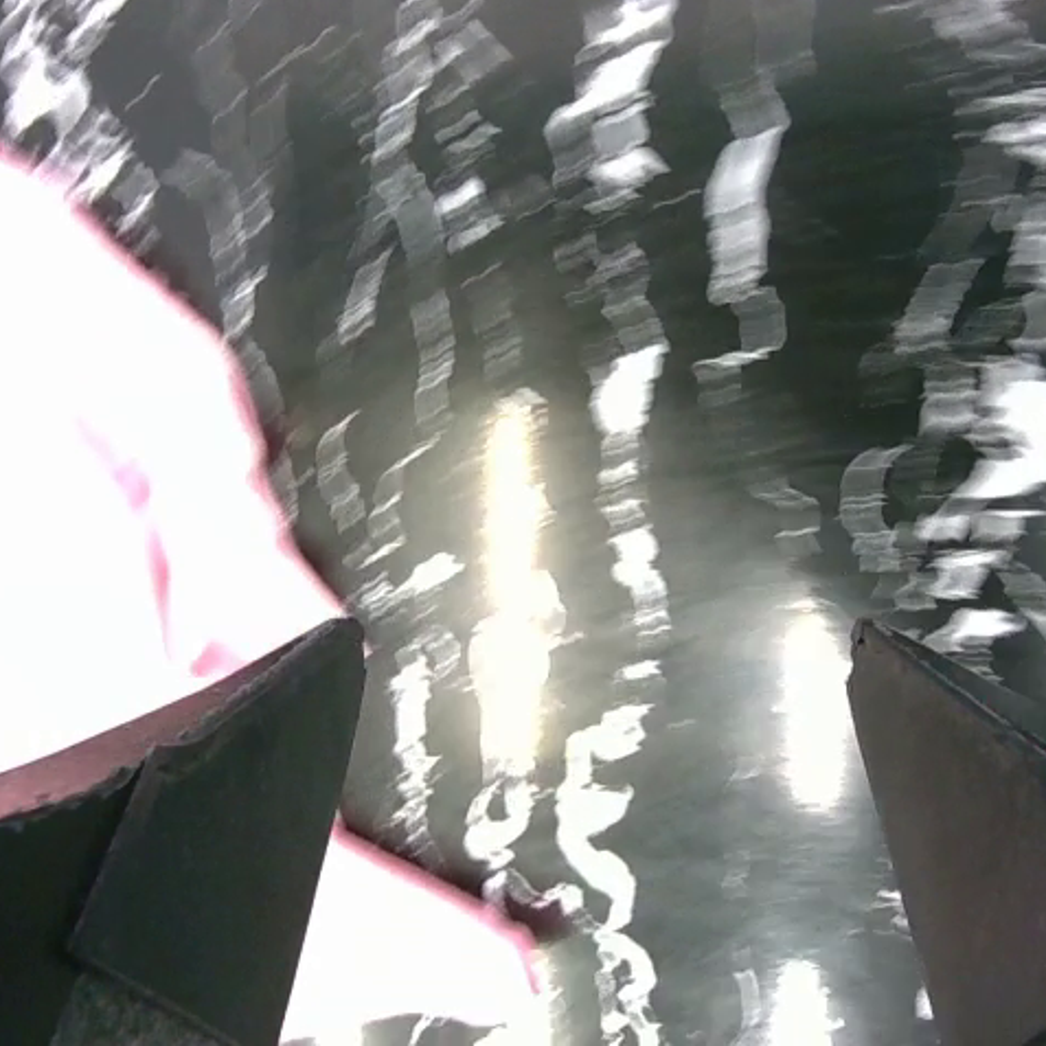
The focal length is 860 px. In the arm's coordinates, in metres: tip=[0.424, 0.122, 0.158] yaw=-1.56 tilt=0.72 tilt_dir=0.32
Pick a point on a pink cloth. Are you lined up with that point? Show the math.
Pink cloth: pixel (101, 562)
Spot straight below the gripper: (716, 508)
Gap right in the image: about -0.222 m
Gap up in the image: about -0.023 m
Image right, in the arm's axes = (cos(yaw), sin(yaw)) = (cos(-1.56), sin(-1.56)) = (0.011, -1.000)
Image up, in the arm's axes = (-sin(yaw), cos(yaw)) = (1.000, 0.011)
Move = gap right * image right + gap up * image up = -0.222 * (0.011, -1.000) + (-0.023) * (1.000, 0.011) = (-0.025, 0.222) m
Target = tip + move = (0.424, 0.122) + (-0.025, 0.222) = (0.399, 0.344) m
Distance to move = sqrt((-0.025)^2 + 0.222^2) = 0.223 m
Lined up (within 0.02 m)? 0.223 >= 0.02, so no
